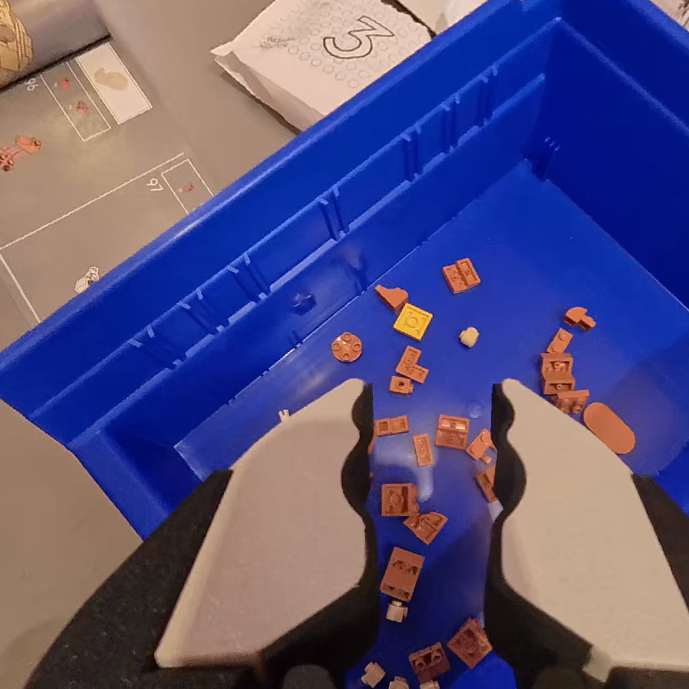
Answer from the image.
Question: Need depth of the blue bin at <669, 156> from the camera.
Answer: 8.6 in

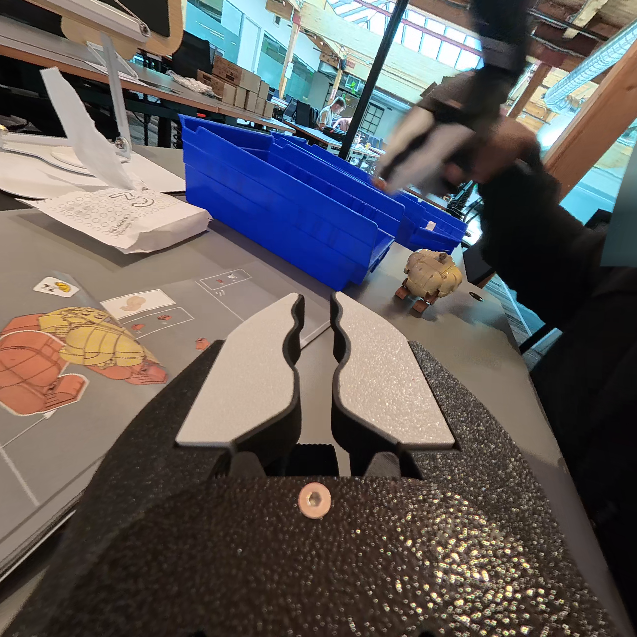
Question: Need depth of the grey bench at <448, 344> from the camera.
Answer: 14.3 in

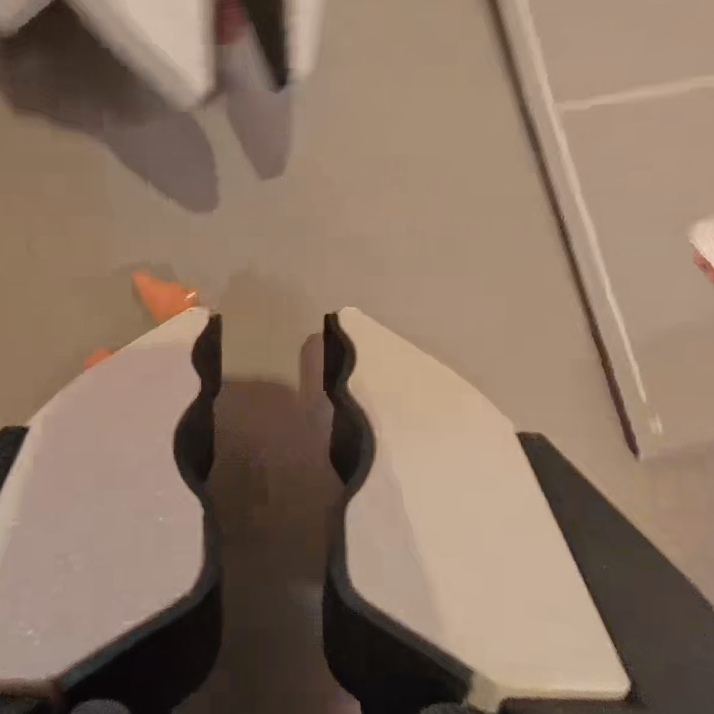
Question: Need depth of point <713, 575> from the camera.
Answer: 6.4 in

